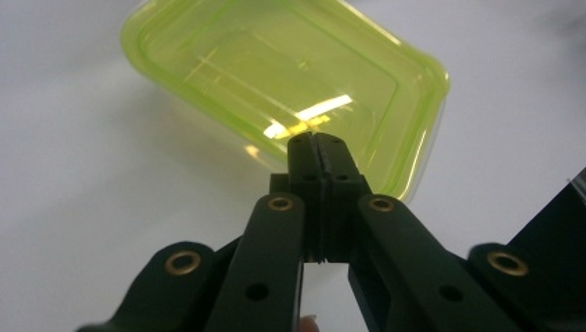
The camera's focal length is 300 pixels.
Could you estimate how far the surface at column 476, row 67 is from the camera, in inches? Maybe 10.5 in.
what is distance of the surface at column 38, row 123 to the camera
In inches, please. That's 6.0 in.
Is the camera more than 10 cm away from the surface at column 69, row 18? yes
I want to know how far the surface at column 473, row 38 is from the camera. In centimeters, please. It's about 28.1 cm away.
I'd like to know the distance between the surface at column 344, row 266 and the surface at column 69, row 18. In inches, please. That's roughly 8.6 in.
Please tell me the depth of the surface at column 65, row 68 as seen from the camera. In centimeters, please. About 16.7 cm from the camera.
